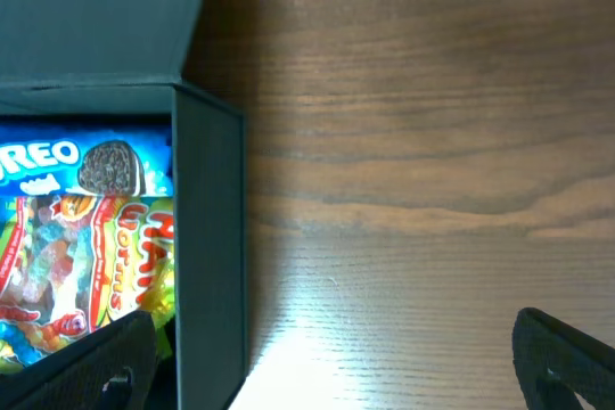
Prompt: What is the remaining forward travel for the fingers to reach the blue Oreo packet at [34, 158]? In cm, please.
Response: 13.1cm.

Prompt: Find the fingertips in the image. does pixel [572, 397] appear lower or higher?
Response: Lower.

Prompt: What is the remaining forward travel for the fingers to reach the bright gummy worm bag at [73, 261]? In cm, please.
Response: 12.3cm.

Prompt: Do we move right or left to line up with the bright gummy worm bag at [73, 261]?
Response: Left.

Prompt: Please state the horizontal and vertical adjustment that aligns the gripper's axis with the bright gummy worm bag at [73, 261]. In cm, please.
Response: Left: 16.3cm, down: 5.9cm.

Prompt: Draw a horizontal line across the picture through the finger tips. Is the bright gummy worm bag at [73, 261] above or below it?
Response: Above.

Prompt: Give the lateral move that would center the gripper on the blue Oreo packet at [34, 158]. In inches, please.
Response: Left: 6.8in.

